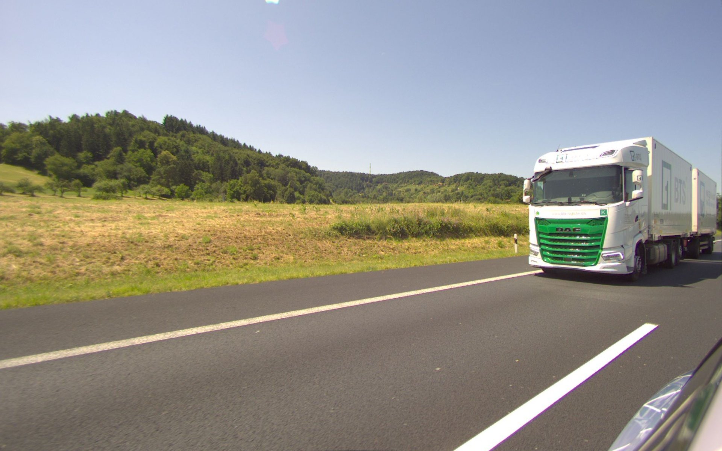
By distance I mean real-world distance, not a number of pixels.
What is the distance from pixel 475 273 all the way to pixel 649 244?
5877 millimetres

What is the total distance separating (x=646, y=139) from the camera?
421 inches

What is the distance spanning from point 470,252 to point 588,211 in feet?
31.5

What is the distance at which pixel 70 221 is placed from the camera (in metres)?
13.3

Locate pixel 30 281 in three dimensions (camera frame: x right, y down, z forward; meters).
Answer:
(-7.74, 1.39, 8.88)

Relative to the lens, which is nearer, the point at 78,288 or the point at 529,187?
the point at 78,288

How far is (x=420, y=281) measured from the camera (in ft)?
30.9

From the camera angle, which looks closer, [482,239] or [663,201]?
[663,201]

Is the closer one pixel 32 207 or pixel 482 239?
pixel 32 207

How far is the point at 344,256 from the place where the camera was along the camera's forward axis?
15085mm

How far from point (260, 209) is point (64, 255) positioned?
461 inches

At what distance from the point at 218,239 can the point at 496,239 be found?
17.8 meters

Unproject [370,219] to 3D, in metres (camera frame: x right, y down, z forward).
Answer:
(0.76, -0.10, 19.28)

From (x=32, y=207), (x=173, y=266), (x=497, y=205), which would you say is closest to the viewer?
(x=173, y=266)

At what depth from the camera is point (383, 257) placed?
16.0m

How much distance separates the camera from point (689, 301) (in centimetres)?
719

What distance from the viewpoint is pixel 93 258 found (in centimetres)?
1061

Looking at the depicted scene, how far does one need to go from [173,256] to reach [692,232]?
19.6 m

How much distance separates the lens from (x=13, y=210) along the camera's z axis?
13.9 meters

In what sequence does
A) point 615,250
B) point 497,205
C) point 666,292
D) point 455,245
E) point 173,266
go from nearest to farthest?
point 666,292 < point 615,250 < point 173,266 < point 455,245 < point 497,205

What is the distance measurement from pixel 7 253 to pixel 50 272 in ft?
4.75

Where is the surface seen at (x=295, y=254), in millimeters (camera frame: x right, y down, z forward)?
(-2290, 1215, 14172)

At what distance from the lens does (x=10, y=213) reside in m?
13.4
